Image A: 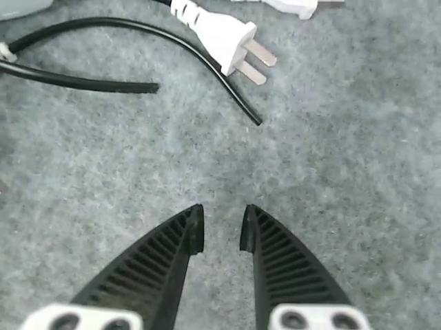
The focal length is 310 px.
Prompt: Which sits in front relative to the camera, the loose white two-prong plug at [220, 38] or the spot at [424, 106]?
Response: the loose white two-prong plug at [220, 38]

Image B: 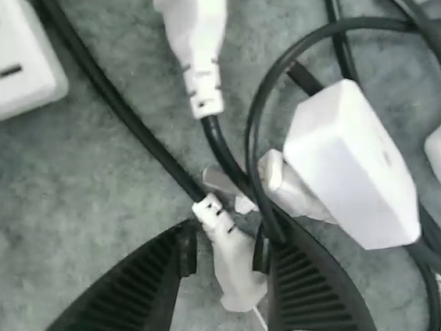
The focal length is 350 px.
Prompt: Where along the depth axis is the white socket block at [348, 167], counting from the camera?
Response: roughly 9.9 centimetres

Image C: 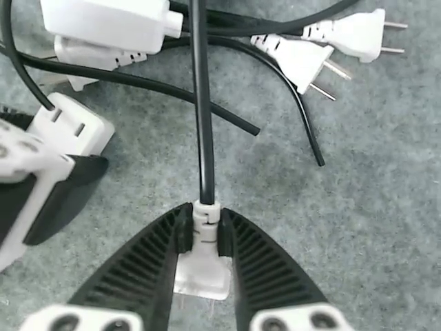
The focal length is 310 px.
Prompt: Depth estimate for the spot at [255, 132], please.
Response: roughly 16.4 centimetres

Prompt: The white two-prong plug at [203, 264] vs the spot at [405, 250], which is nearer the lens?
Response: the white two-prong plug at [203, 264]

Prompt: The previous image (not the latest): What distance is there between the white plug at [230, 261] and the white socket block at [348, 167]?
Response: roughly 5.1 centimetres

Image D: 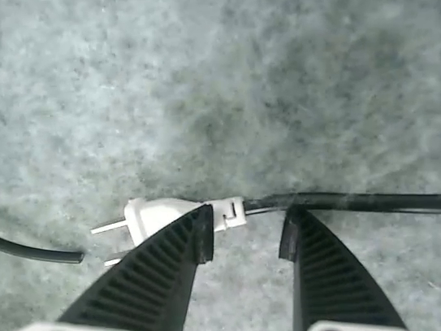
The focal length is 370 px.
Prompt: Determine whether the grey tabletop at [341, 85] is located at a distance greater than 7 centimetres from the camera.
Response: yes

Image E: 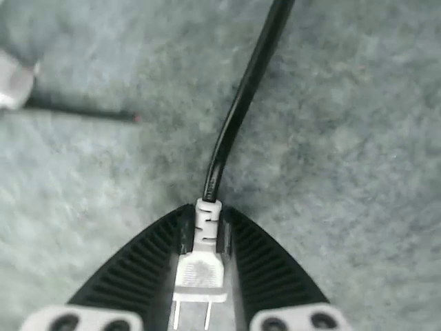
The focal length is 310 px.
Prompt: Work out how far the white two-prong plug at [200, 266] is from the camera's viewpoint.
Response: roughly 12.0 centimetres

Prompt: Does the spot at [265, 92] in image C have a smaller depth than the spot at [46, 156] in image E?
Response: no

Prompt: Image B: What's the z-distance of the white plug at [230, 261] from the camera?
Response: roughly 12.1 centimetres

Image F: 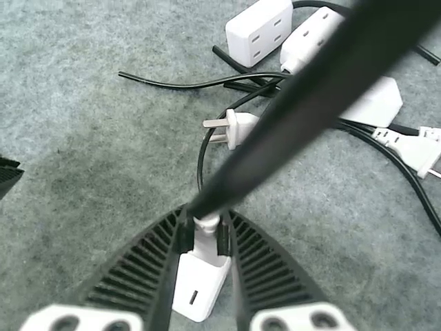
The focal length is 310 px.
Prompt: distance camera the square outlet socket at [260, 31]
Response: roughly 20.5 centimetres

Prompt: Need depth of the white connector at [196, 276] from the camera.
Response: roughly 15.2 centimetres

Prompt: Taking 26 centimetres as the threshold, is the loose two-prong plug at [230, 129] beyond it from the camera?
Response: no

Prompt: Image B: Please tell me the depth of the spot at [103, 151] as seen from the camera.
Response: roughly 11.9 centimetres

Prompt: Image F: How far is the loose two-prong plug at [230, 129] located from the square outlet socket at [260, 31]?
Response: roughly 7.0 centimetres

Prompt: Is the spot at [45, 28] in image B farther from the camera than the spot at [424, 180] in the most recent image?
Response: no

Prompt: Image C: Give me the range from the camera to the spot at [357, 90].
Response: roughly 17.1 centimetres

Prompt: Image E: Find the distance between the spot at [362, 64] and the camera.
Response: roughly 9.7 centimetres

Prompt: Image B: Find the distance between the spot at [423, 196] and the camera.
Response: roughly 14.0 centimetres

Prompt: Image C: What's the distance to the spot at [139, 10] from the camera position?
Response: roughly 13.2 centimetres

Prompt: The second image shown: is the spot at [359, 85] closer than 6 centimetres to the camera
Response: no

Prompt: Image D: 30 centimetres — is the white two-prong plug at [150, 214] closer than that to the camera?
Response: yes

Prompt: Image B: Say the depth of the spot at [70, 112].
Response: roughly 11.5 centimetres

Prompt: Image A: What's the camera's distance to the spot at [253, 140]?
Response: roughly 15.2 centimetres

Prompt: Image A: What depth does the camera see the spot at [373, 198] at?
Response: roughly 15.9 centimetres

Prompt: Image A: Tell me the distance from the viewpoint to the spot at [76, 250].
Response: roughly 14.4 centimetres

